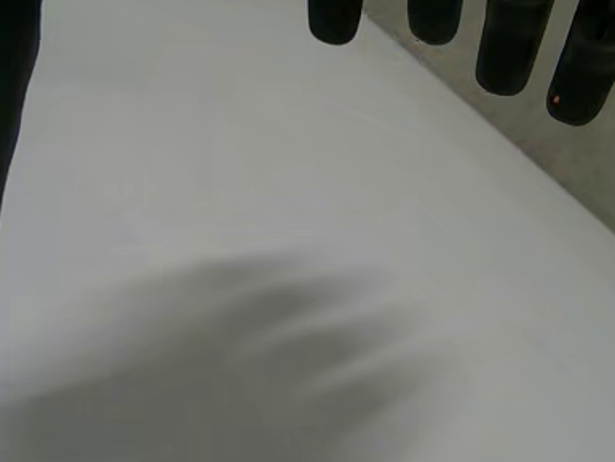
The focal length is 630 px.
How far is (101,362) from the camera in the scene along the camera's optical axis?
7.26 inches

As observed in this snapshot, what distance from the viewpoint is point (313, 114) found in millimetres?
421

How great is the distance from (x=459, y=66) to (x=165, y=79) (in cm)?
46.6

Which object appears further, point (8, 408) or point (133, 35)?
point (133, 35)

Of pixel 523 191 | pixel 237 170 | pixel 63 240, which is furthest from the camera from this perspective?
pixel 523 191

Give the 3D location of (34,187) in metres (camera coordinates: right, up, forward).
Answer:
(-0.098, 0.015, 0.228)

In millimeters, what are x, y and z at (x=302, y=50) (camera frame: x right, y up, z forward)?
(-4, 146, 521)

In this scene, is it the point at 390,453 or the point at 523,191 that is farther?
the point at 523,191

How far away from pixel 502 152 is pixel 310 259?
40.2cm

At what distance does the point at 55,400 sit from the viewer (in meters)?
0.168

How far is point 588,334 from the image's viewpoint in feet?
1.257

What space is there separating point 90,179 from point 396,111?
1.102ft

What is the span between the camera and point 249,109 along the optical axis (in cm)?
37.4

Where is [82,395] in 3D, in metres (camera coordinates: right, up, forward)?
(-0.063, -0.046, 0.173)

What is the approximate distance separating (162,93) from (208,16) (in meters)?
0.149

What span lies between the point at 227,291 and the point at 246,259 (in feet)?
0.080

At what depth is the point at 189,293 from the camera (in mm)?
226

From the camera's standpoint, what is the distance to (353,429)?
0.707ft

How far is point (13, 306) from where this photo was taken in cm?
18.4

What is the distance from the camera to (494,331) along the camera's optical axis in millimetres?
321

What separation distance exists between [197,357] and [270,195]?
0.121 metres

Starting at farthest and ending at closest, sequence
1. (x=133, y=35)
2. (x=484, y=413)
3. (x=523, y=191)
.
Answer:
1. (x=523, y=191)
2. (x=133, y=35)
3. (x=484, y=413)

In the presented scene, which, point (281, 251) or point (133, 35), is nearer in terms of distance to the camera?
point (281, 251)
